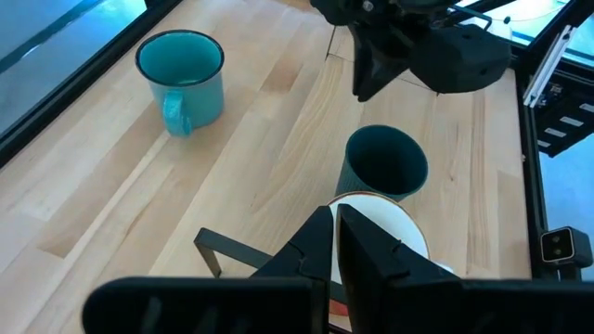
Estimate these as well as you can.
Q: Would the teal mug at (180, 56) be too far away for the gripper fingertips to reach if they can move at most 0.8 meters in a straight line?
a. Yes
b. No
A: b
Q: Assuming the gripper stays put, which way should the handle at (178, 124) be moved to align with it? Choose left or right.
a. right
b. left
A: a
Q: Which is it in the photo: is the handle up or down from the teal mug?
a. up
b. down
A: b
